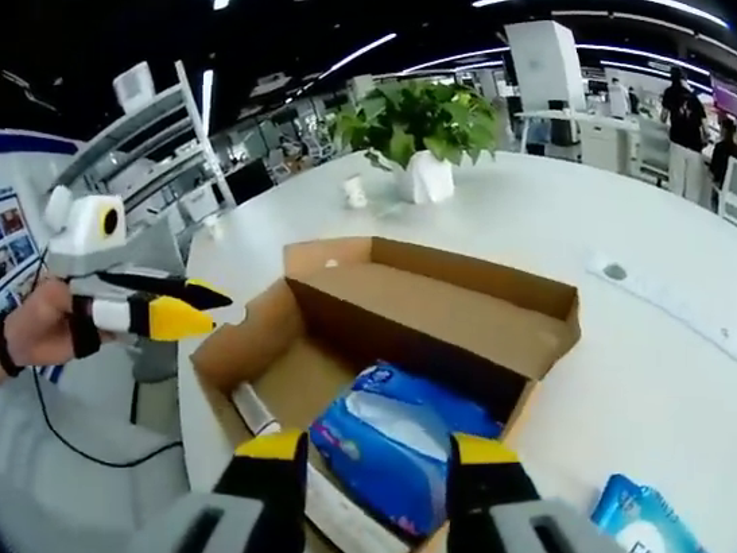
Quick sanity check: the potted plant near [425, 128] more than 73 centimetres out from the camera?
Answer:
no
How far does the white tube near [253, 409] sit from the potted plant near [425, 128]?
Answer:
55.3 centimetres
What depth would a depth sensor at the camera report for the white tube near [253, 409]?
Answer:
25.2 centimetres
Tell me the distance from the viewpoint to the open cardboard shoe box near [450, 309].
Answer:
25.1 centimetres
What is the depth value of the blue soft tissue pack near [391, 444]?
Answer:
16.3 centimetres
how far is it the open cardboard shoe box near [450, 309] to the blue soft tissue pack near [391, 444]
Answer:
13.4 centimetres
